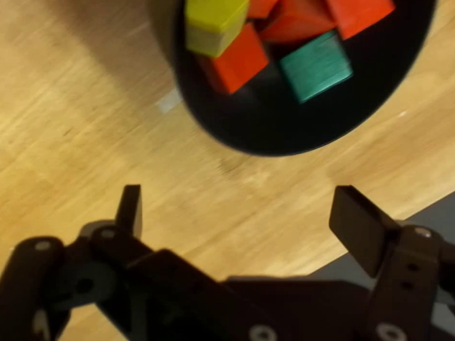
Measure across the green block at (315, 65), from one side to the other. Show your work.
True size ≈ 3.8 cm
Edges: (304, 44), (328, 88)
Apparent size = sqrt((328 - 304)^2 + (88 - 44)^2) = 50 px
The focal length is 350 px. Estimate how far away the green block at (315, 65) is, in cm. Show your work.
Depth = focal length * true size / apparent size = 350 * 3.8 / 50 = 26.6 cm
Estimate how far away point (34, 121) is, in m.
0.29
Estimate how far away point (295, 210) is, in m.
0.39
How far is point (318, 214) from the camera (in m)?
0.40
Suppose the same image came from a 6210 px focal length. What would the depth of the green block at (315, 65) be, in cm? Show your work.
Depth = focal length * true size / apparent size = 6210 * 3.8 / 50 = 472.0 cm
